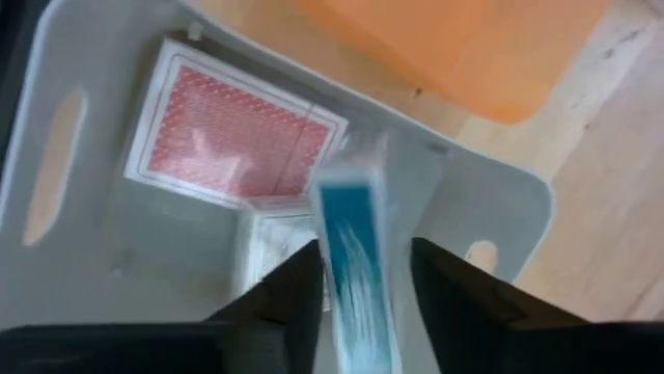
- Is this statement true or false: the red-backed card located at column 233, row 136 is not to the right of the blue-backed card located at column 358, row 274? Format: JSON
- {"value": "true"}
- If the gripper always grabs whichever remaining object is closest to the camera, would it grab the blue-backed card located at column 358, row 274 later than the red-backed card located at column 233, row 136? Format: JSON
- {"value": "no"}
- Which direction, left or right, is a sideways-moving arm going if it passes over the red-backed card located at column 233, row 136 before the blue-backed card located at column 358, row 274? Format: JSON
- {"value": "right"}
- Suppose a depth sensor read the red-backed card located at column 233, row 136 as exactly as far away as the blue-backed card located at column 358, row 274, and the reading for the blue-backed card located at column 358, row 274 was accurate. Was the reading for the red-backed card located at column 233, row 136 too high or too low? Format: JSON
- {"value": "too low"}
